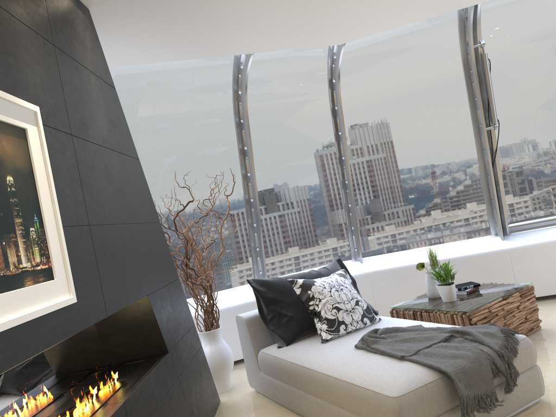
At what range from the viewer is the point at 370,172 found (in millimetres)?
5850

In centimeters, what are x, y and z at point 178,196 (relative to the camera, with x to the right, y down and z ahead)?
(-109, -13, 529)

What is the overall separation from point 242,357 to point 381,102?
10.7 ft

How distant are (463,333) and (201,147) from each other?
332 cm

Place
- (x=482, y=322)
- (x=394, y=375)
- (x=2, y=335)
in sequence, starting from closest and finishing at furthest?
(x=2, y=335)
(x=394, y=375)
(x=482, y=322)

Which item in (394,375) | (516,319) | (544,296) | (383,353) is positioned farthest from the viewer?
(544,296)

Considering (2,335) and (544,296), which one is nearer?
(2,335)

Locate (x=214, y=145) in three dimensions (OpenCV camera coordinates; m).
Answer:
(-0.70, -0.70, 5.30)

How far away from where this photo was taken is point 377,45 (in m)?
5.24

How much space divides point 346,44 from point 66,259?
4.15m

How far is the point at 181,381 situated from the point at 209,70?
310cm

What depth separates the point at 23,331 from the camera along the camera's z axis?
1.58 metres

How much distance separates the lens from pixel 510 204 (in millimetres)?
5655

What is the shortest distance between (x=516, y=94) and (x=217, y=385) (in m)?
4.36

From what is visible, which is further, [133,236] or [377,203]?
[377,203]

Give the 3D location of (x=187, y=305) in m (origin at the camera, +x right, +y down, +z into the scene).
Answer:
(-0.70, 0.75, 3.73)

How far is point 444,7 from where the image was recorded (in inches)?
158

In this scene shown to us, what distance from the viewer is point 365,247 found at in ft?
20.2

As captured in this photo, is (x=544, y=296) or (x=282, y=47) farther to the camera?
(x=544, y=296)

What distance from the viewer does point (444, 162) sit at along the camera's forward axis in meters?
5.65

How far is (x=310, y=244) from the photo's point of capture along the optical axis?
235 inches

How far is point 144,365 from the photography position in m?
2.84

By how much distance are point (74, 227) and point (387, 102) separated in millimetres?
4281
